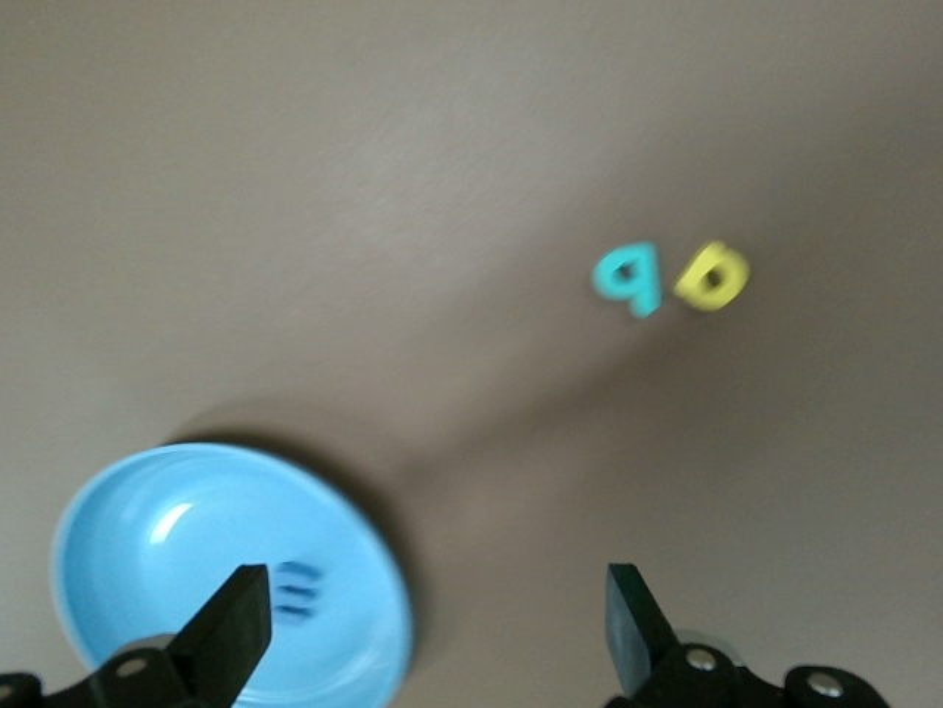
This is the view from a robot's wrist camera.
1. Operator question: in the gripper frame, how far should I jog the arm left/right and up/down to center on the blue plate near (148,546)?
left 17.9cm, then down 5.9cm
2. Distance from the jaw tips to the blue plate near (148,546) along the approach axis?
15.6cm
